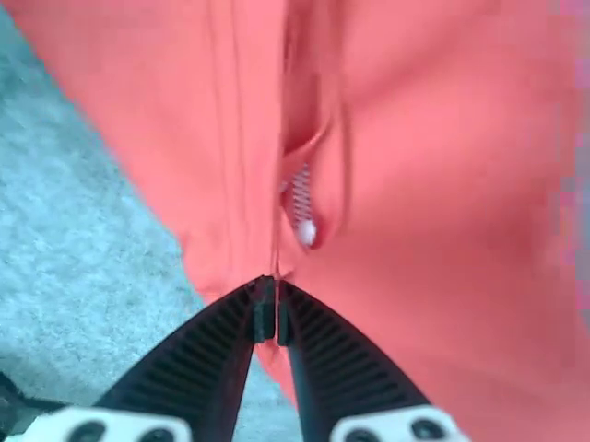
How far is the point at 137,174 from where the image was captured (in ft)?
0.48

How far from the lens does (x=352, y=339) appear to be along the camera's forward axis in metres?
0.10

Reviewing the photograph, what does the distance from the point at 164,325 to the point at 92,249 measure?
4.9 cm

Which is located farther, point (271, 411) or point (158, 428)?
point (271, 411)

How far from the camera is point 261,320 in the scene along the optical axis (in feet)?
0.39

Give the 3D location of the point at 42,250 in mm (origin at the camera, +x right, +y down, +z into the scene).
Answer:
(-111, 12, 177)

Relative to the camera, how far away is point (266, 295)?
0.399 feet

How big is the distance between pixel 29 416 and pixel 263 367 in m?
0.15

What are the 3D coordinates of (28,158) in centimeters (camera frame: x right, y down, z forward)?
(-10.1, -2.3, 15.2)

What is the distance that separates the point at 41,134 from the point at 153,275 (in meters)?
0.07

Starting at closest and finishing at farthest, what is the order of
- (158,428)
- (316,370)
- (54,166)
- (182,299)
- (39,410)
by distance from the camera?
(158,428), (316,370), (54,166), (182,299), (39,410)

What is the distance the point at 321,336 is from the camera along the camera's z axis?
0.10 metres

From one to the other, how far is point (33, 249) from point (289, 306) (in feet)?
0.41

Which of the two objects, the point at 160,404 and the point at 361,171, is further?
the point at 361,171

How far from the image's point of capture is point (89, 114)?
5.28 inches

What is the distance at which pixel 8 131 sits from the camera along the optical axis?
146 mm

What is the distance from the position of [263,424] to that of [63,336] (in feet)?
0.38

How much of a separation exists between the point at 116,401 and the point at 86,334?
0.15 meters

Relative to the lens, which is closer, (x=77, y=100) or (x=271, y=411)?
(x=77, y=100)

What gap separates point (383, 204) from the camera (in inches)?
5.81

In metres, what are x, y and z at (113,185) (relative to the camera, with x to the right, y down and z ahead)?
(-0.071, -0.013, 0.156)

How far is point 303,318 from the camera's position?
0.11 meters

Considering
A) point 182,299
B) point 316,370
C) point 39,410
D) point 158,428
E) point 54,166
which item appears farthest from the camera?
point 39,410
